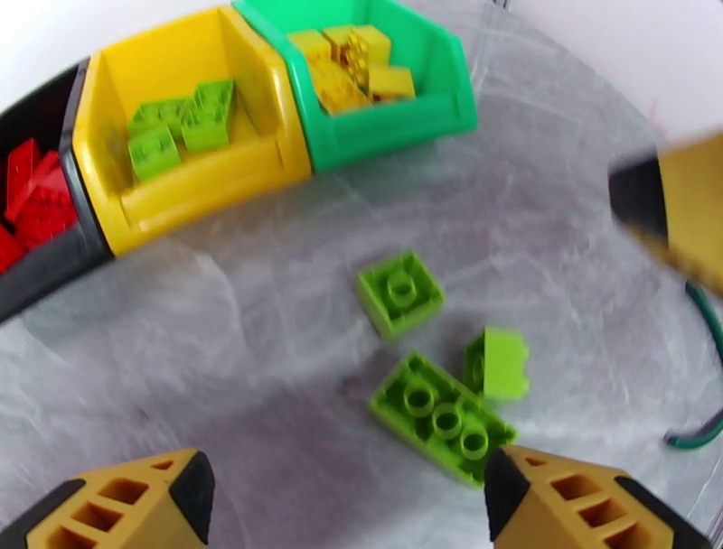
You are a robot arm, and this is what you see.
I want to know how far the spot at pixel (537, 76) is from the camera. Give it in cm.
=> 33.3 centimetres
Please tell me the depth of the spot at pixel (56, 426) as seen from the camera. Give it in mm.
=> 152 millimetres
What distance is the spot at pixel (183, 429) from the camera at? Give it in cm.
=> 16.3 centimetres
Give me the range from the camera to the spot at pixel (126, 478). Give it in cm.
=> 6.7 centimetres
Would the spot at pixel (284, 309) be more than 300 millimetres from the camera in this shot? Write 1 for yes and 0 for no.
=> 0
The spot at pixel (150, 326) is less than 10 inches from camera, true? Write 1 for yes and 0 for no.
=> 1
